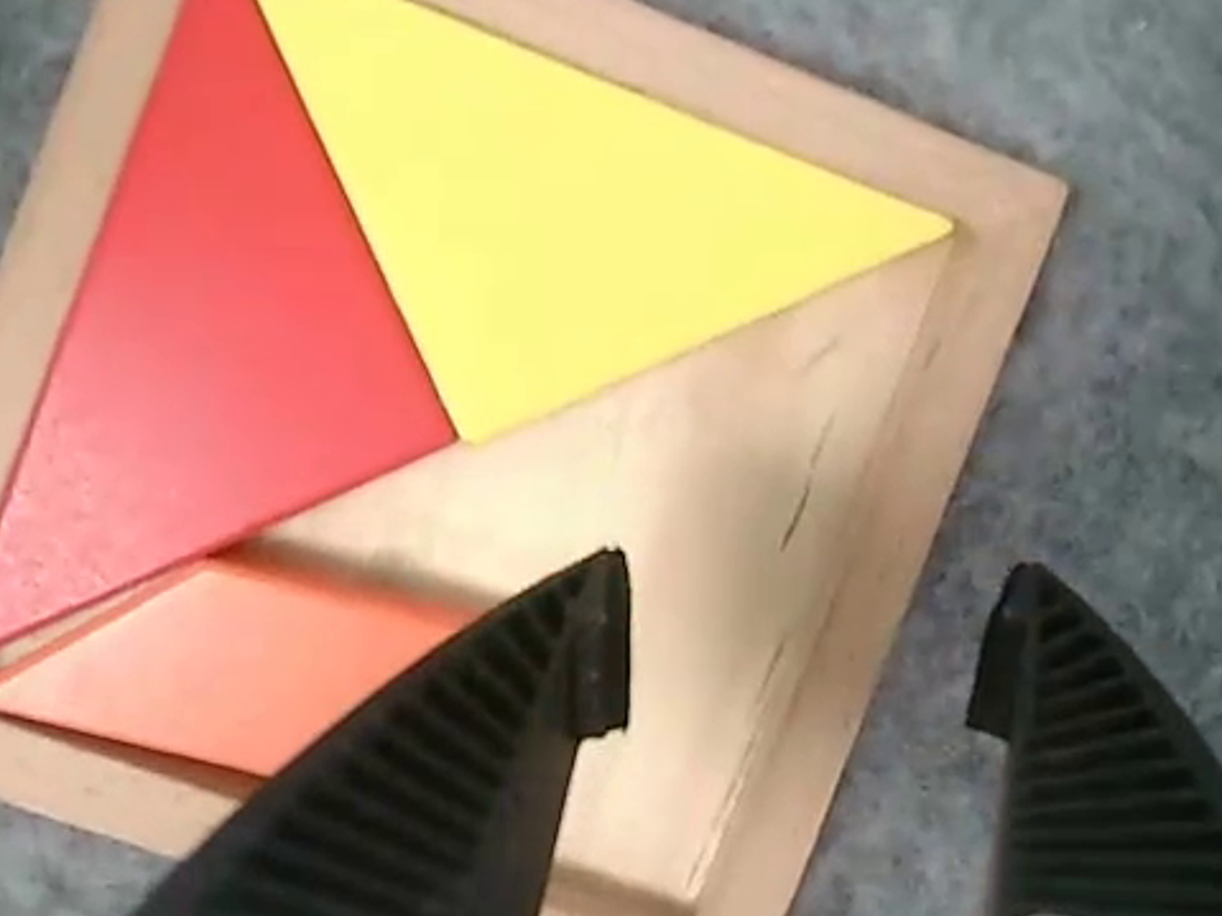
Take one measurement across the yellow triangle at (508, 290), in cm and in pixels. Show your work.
Actual size ~ 4.9 cm
Endpoints: (454, 425), (595, 78)
Size in the image = sqrt((595 - 454)**2 + (425 - 78)**2) = 375 px
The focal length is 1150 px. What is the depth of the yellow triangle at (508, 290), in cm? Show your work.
Depth = focal length * actual size / size in the image = 1150 * 4.9 / 375 = 15.0 cm
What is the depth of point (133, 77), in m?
0.15
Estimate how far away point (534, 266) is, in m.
0.15
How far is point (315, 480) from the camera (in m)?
0.15
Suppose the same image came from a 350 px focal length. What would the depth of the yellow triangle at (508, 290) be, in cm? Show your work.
Depth = focal length * actual size / size in the image = 350 * 4.9 / 375 = 4.6 cm
